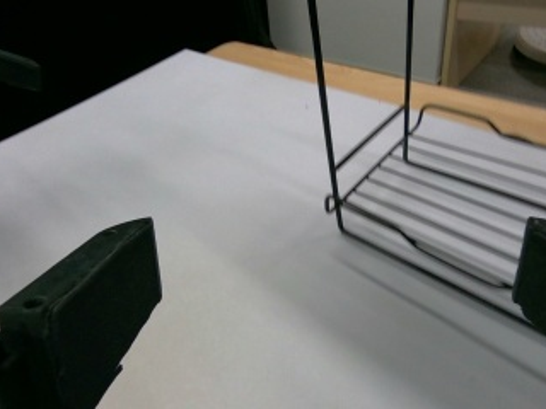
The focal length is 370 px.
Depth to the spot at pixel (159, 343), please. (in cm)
The spot at pixel (159, 343) lies at roughly 26.5 cm from the camera.
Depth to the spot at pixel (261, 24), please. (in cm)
The spot at pixel (261, 24) lies at roughly 157.8 cm from the camera.
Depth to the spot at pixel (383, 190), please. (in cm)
The spot at pixel (383, 190) lies at roughly 32.9 cm from the camera.
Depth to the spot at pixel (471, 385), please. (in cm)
The spot at pixel (471, 385) lies at roughly 20.3 cm from the camera.
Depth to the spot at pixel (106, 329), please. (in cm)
The spot at pixel (106, 329) lies at roughly 7.2 cm from the camera.
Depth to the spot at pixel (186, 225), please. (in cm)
The spot at pixel (186, 225) lies at roughly 34.8 cm from the camera.
